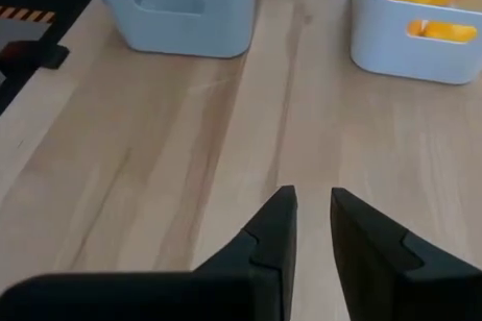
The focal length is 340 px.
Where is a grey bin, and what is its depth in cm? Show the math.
Pixel: (183, 15)
Edges: (107, 5), (255, 5)
Span in pixels = 255 - 107 = 148 px
Actual span ~ 12.3 cm
Depth = focal length * actual span / span in pixels = 340 * 12.3 / 148 = 28.3 cm
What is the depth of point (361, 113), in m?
0.30
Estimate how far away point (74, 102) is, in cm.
28.5
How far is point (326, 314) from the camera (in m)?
0.20
